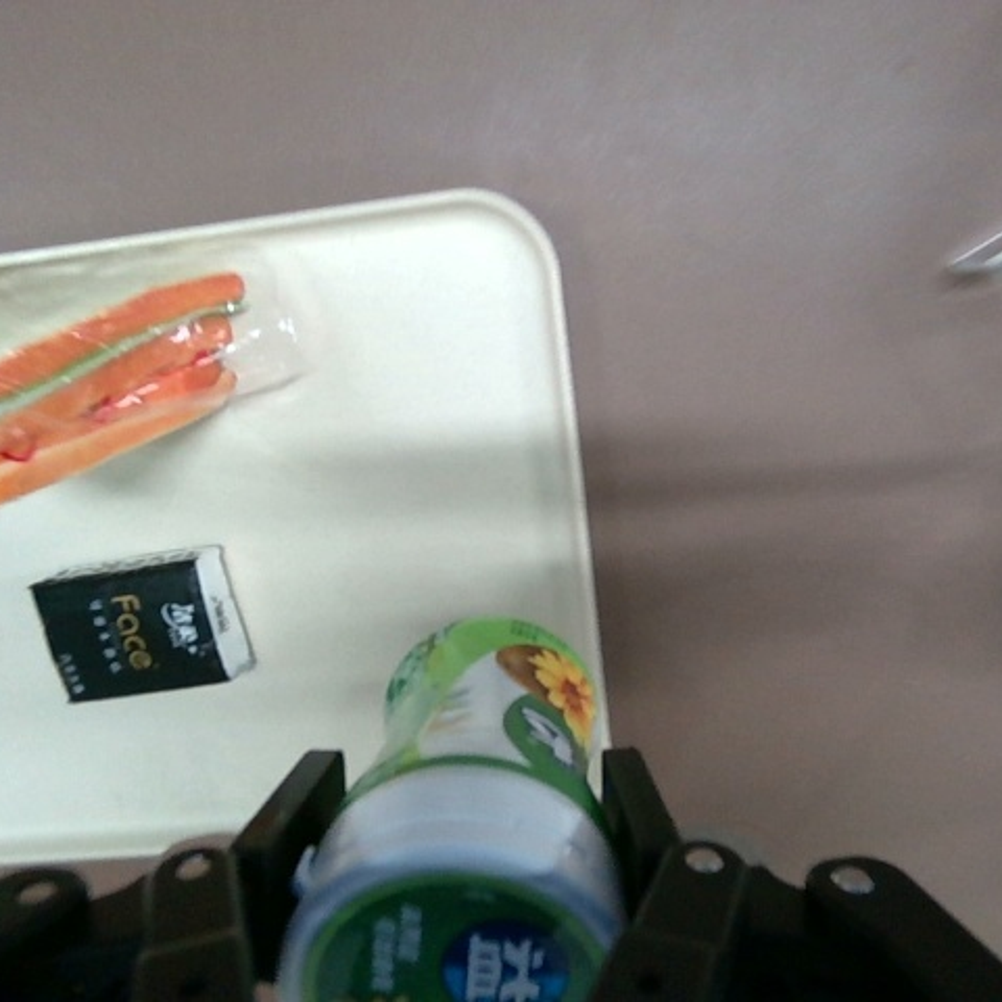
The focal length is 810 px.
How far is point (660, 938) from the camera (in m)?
0.084
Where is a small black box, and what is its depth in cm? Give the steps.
Position in the image: (140, 625)
Endpoints: (49, 641), (236, 609)
Apparent size = √((236 - 49)² + (641 - 609)²) = 190 px
Actual size ≈ 7.5 cm
Distance = focal length · actual size / apparent size = 810 · 7.5 / 190 = 32.0 cm
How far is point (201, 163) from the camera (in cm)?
30.3
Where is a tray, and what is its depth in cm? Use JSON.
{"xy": [391, 495], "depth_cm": 33.0}
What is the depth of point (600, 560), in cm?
33.3
